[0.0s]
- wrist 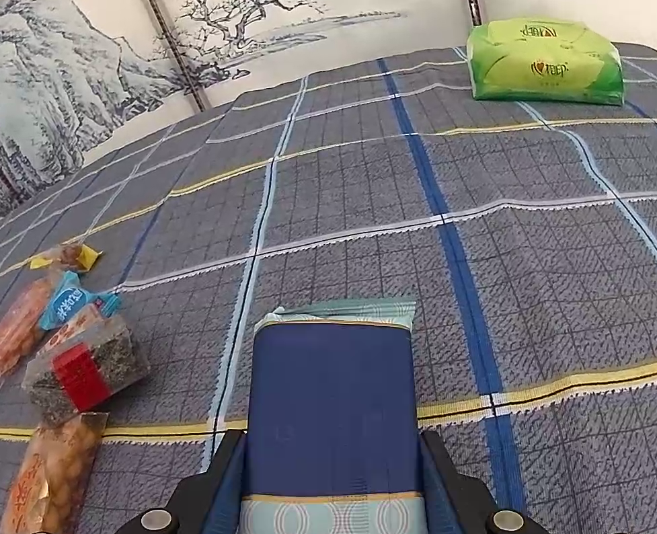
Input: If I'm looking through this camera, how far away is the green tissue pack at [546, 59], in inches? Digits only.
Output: 10.7
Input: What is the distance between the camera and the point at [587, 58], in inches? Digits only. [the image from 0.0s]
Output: 10.2
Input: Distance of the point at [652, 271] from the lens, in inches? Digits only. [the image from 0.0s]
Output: 5.6
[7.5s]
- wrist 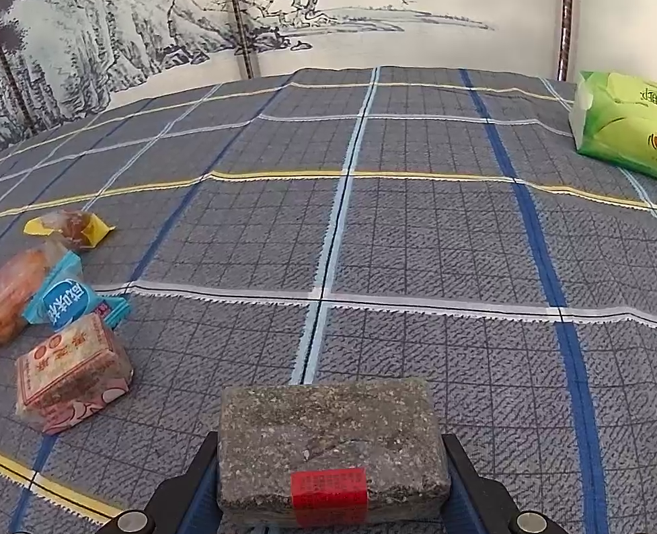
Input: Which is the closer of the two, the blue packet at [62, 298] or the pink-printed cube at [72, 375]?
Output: pink-printed cube
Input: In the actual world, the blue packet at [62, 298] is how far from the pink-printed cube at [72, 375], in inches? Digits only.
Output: 2.0
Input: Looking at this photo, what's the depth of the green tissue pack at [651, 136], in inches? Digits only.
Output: 8.7
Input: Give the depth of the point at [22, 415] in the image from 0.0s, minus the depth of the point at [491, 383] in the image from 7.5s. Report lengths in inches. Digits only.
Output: 2.2
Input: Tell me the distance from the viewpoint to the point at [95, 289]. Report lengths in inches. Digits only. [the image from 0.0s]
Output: 10.4
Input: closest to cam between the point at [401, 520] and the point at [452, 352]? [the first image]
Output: point at [401, 520]
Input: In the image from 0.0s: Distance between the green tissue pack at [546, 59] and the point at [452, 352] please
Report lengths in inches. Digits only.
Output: 10.8
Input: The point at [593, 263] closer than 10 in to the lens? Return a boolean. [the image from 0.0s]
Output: True
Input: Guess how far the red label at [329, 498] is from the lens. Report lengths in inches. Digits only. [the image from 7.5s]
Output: 3.2
